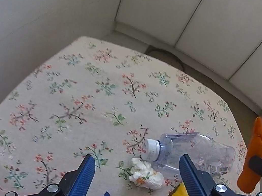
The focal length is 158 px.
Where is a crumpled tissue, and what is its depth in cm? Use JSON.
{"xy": [145, 174], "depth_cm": 20.4}
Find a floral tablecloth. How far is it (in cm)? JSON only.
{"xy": [62, 105], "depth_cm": 24.2}
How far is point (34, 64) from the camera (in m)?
0.41
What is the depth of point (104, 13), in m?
0.65
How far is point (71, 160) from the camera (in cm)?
20.5
